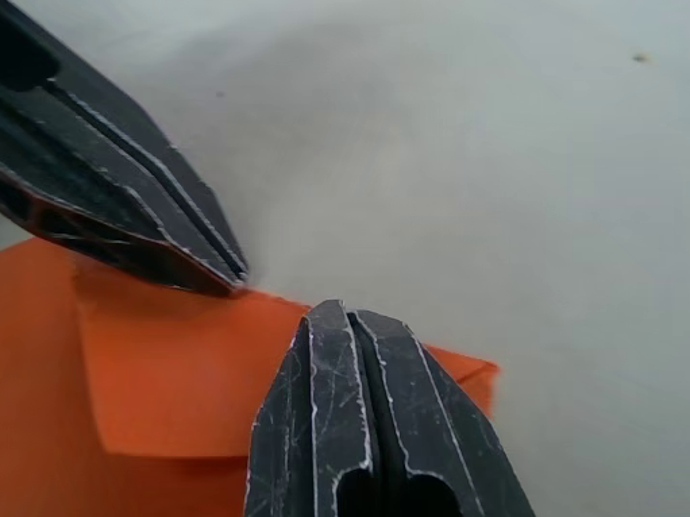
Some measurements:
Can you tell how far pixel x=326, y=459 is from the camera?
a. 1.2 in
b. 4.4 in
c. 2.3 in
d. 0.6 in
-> c.
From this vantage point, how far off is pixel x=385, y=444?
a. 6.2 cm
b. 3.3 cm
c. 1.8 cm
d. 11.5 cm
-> a.
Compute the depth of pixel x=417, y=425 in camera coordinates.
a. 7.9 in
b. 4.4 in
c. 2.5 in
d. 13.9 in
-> c.
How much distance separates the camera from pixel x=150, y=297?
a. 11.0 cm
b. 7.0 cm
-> a.
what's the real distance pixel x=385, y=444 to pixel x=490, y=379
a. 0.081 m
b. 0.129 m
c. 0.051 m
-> c.
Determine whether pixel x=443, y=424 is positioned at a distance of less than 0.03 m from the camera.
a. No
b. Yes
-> a.
